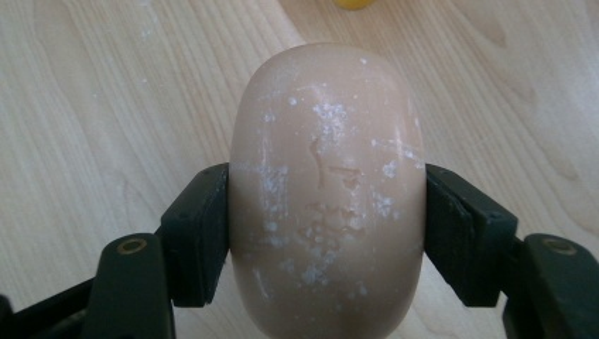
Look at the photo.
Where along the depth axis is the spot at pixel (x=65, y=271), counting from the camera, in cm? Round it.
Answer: Its depth is about 17 centimetres.
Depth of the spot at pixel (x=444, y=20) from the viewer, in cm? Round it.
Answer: Roughly 17 centimetres.
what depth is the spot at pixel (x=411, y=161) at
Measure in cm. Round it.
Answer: Its depth is about 8 centimetres.
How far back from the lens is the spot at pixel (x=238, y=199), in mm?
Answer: Approximately 83 millimetres.
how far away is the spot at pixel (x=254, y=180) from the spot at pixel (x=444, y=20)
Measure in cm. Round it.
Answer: Roughly 16 centimetres.
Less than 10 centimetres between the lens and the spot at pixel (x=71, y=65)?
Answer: no
